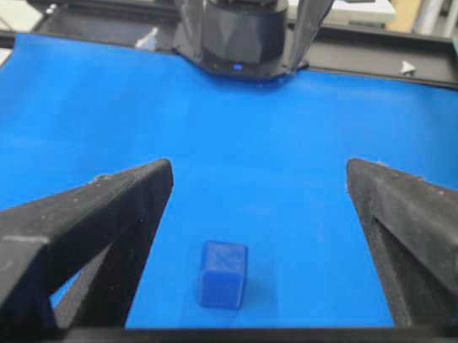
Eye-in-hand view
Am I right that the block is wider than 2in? no
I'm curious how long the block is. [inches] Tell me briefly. It's 2.2in long.
